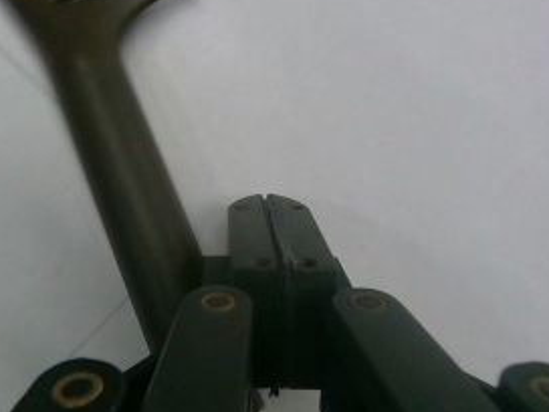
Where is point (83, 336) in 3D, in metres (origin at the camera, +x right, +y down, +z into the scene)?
(-0.048, 0.033, 0.105)

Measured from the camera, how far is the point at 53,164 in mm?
110

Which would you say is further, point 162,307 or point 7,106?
point 7,106

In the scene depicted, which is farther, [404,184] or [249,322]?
[404,184]

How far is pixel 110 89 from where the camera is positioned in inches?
3.73

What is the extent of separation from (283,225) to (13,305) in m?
0.073

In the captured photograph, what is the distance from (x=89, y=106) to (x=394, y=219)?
0.079m

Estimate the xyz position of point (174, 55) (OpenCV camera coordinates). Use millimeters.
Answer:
(-27, -41, 117)

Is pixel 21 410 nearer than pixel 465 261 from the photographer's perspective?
Yes

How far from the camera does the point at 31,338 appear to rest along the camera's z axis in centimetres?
10.3

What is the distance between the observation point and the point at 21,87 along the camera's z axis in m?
0.112

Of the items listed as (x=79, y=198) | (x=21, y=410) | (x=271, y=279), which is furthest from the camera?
(x=79, y=198)

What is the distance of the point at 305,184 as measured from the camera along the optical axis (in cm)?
11.6

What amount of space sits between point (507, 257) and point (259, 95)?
0.076 metres

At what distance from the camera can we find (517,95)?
125mm

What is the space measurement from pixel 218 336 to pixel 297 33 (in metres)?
0.090

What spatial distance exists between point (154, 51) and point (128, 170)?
0.140ft

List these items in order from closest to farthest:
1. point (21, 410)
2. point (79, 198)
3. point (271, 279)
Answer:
1. point (21, 410)
2. point (271, 279)
3. point (79, 198)

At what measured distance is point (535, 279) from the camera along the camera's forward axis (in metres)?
0.118

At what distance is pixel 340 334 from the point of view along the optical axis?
69mm

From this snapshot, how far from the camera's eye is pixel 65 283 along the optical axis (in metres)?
0.106

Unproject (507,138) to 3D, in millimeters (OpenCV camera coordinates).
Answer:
(61, -18, 123)

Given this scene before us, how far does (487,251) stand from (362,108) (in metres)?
0.049
